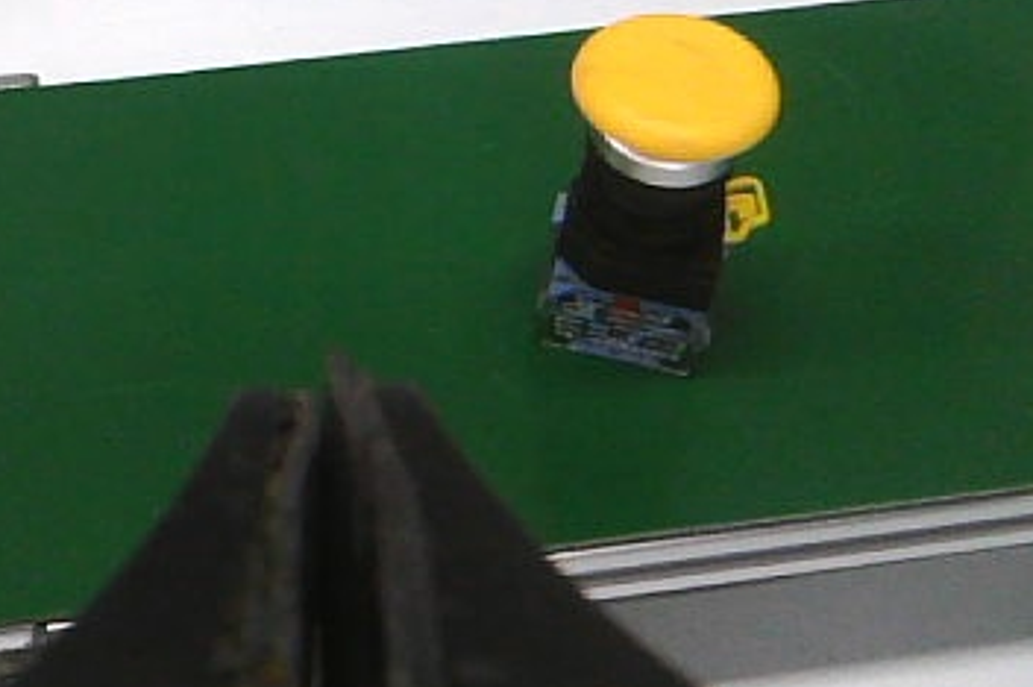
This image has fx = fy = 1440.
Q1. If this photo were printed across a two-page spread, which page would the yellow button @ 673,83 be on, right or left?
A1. right

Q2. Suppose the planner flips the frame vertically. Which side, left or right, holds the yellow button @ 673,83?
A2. right

